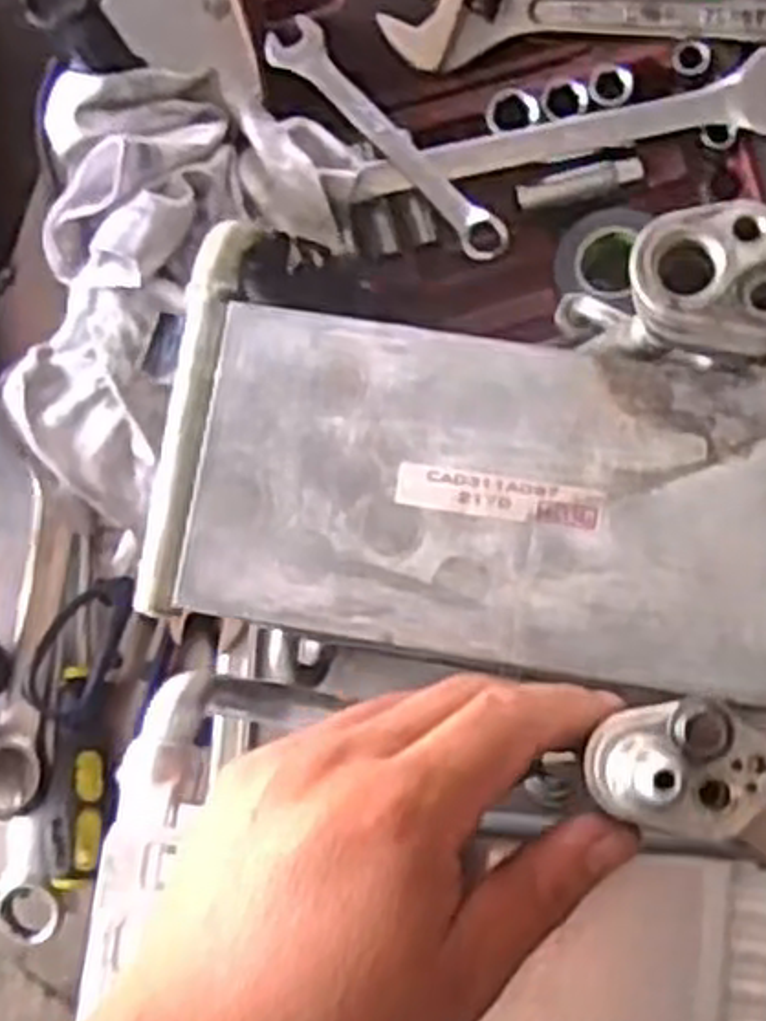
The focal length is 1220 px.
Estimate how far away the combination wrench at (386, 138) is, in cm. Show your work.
Opposite edges: (277, 29), (502, 254)
Physical span parallel to the image plane ≈ 16.3 cm
Span in pixels = √((502 − 277)² + (254 − 29)²) = 318 px
Distance = focal length × physical span / span in pixels = 1220 × 16.3 / 318 = 62.5 cm
